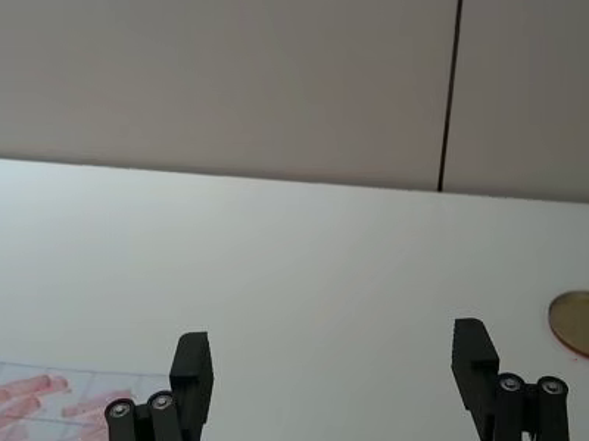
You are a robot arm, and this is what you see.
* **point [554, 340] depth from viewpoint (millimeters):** 406
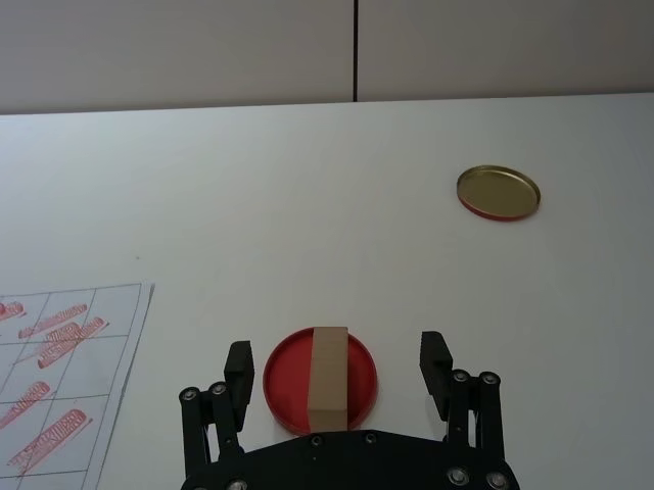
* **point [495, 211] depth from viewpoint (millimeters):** 327
